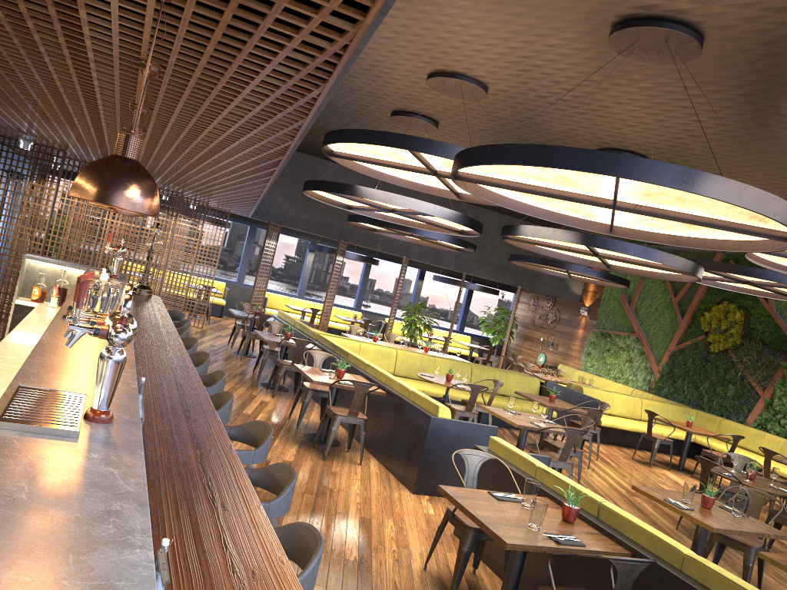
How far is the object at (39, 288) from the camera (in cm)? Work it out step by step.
Edge pixels: (42, 274), (37, 302)
Physical size: about 29.8 cm
Size in the image = sqrt((42 - 37)^2 + (302 - 274)^2) = 28 px
Focal length: about 680 px
Depth = focal length * physical size / size in the image = 680 * 29.8 / 28 = 723.7 cm
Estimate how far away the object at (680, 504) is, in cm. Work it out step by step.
Edge pixels: (664, 498), (693, 510)
Physical size: about 26.5 cm
Size in the image = sqrt((693 - 664)^2 + (510 - 498)^2) = 31 px
Depth = focal length * physical size / size in the image = 680 * 26.5 / 31 = 581.3 cm
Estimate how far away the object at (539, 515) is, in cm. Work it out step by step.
Edge pixels: (542, 499), (531, 529)
Physical size: about 19.2 cm
Size in the image = sqrt((542 - 531)^2 + (529 - 499)^2) = 32 px
Depth = focal length * physical size / size in the image = 680 * 19.2 / 32 = 408.0 cm
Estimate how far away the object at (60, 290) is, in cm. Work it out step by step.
Edge pixels: (65, 270), (56, 306)
Physical size: about 38.8 cm
Size in the image = sqrt((65 - 56)^2 + (306 - 270)^2) = 37 px
Depth = focal length * physical size / size in the image = 680 * 38.8 / 37 = 713.1 cm
